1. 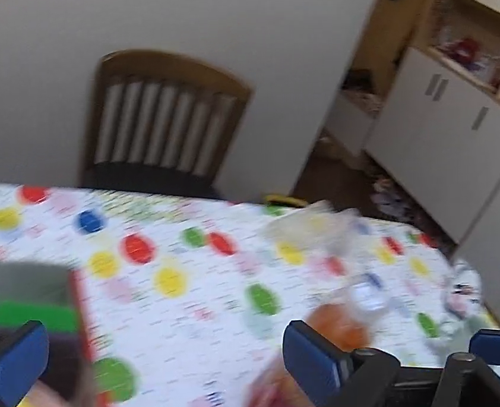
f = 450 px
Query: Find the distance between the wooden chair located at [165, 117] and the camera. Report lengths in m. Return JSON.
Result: {"value_m": 1.26}
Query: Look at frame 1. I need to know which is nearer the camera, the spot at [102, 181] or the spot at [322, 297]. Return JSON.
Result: {"value": "spot at [322, 297]"}
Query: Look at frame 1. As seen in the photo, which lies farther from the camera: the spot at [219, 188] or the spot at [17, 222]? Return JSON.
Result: {"value": "spot at [219, 188]"}
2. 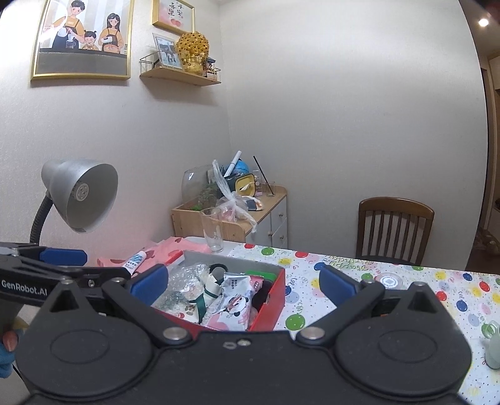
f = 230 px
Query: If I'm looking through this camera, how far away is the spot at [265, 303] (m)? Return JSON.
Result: {"value_m": 0.38}
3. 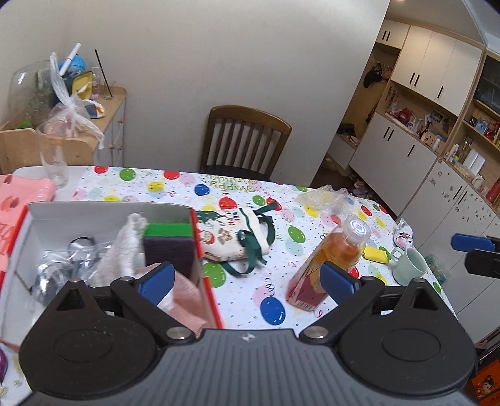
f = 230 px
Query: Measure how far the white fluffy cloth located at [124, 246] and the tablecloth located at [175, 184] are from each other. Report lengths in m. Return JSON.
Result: {"value_m": 0.30}
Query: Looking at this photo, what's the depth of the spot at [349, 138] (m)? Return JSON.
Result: {"value_m": 2.76}
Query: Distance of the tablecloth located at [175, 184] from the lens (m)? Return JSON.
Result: {"value_m": 0.53}
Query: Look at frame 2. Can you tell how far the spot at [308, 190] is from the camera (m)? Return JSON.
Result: {"value_m": 1.27}
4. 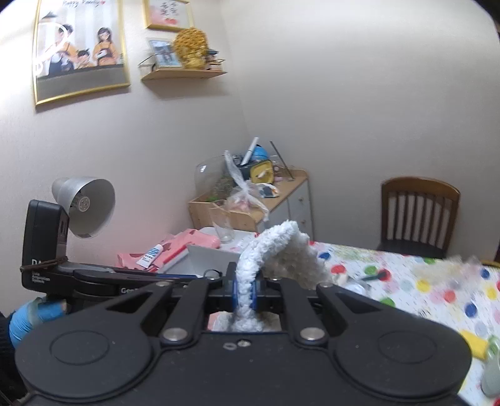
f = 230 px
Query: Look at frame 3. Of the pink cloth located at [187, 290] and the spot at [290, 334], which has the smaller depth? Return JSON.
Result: {"value": "spot at [290, 334]"}
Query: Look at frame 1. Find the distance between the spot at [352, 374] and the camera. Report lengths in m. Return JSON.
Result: {"value_m": 0.09}
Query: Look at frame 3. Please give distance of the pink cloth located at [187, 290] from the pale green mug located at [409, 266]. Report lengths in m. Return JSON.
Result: {"value_m": 0.50}
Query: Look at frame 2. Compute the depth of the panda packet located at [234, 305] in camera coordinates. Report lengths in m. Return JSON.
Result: {"value_m": 0.37}
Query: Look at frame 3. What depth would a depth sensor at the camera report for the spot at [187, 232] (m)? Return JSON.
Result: {"value_m": 0.29}
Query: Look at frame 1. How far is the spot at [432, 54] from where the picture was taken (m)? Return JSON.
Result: {"value_m": 2.48}
